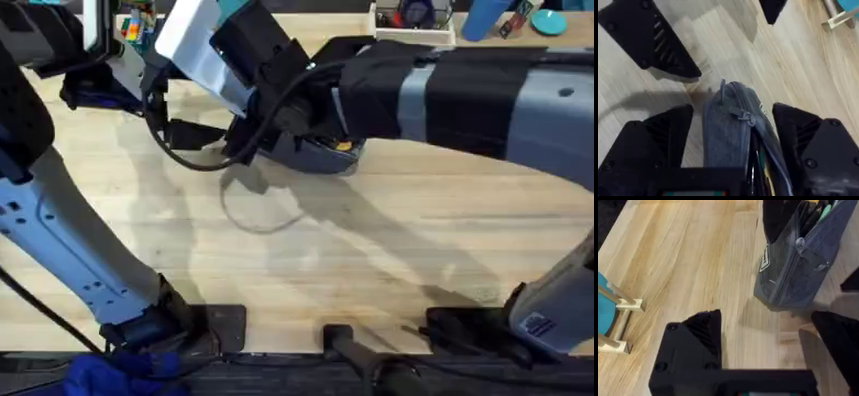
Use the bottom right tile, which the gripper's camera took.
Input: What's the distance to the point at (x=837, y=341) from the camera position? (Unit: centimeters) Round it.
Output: 17 cm
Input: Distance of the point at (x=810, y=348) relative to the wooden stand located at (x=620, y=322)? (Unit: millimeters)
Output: 270 mm
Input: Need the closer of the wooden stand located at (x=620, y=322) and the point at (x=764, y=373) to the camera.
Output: The point at (x=764, y=373)
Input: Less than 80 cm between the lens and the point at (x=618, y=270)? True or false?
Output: True
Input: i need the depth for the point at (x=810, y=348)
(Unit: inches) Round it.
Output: 10 in
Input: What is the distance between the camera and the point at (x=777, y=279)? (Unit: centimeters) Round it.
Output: 24 cm
